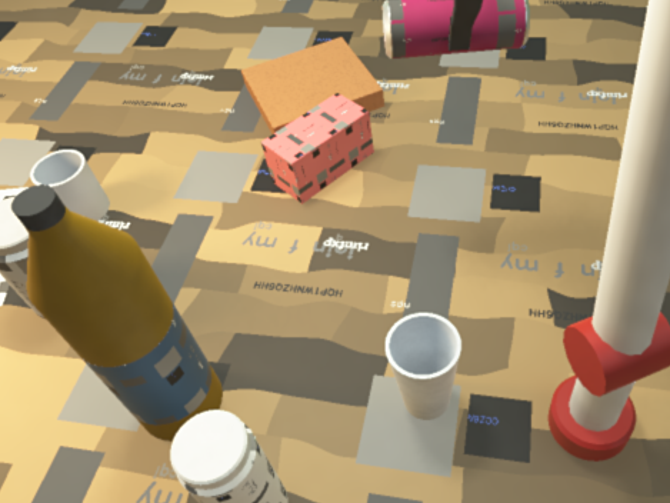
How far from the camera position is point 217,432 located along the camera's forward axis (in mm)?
502

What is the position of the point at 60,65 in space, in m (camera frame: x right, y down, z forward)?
(-0.474, -0.324, 1.156)

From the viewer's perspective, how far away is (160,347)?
562 mm

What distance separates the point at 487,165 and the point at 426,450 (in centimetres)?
41.1

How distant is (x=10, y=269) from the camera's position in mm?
710

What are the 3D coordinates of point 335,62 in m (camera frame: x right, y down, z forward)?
(0.002, -0.296, 1.000)

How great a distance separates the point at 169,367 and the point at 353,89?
534mm

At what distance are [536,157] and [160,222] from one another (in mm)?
515

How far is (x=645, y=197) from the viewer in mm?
364

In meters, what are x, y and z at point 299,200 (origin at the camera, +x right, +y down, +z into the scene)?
(-0.046, -0.068, 0.858)

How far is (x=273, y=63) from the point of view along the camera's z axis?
101.9 cm

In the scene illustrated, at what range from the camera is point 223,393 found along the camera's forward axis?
27.37 inches

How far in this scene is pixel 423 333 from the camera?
61.1 cm

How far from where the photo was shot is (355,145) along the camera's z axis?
2.840ft

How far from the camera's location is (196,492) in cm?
49.4
